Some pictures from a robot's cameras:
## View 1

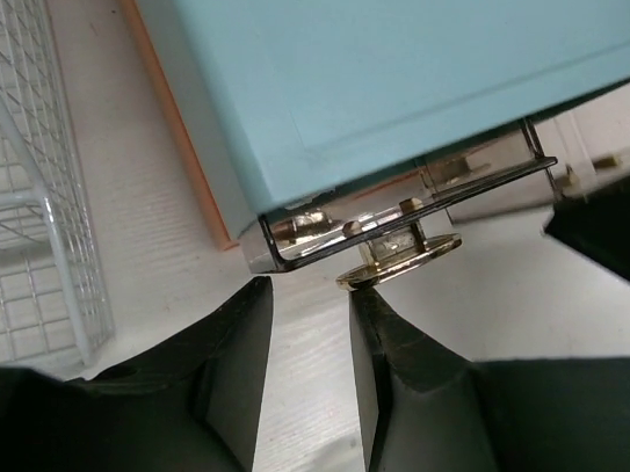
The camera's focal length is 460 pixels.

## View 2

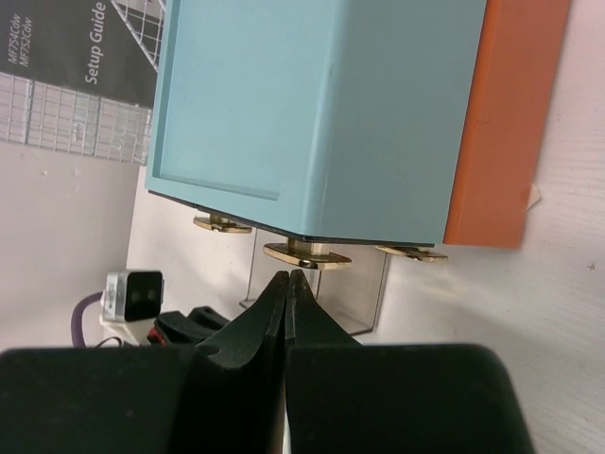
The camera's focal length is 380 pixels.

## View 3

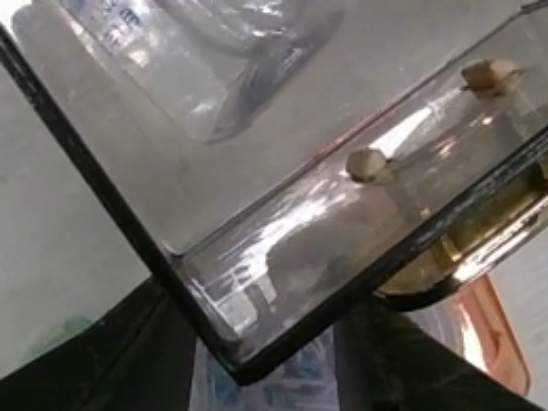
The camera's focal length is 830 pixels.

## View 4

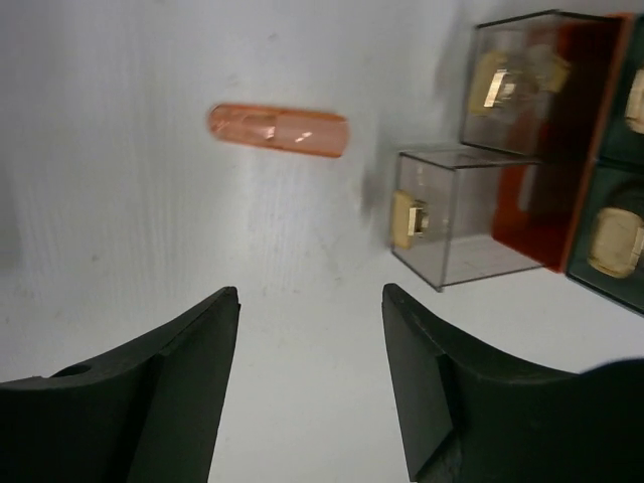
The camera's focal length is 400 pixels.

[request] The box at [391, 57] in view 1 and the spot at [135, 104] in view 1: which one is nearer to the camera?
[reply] the box at [391, 57] in view 1
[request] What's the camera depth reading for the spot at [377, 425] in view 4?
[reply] around 0.381 m
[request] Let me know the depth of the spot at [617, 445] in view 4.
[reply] around 0.035 m
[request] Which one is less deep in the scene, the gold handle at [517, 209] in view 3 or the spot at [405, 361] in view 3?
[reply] the spot at [405, 361] in view 3
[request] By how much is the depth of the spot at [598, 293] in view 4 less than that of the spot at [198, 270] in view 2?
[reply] 0.266 m
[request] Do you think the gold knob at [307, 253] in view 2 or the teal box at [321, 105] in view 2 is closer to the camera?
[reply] the teal box
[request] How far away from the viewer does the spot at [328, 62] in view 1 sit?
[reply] around 0.105 m
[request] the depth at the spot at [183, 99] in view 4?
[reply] around 0.225 m
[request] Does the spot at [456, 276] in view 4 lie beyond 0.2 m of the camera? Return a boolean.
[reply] true
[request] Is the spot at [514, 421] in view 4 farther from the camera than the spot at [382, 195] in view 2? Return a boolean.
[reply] false
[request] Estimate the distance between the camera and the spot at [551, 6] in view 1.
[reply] around 0.123 m
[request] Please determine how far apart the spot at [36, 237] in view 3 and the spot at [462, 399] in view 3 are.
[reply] around 0.144 m
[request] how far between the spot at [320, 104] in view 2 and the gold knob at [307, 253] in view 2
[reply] around 0.061 m
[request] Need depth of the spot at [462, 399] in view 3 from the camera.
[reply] around 0.084 m
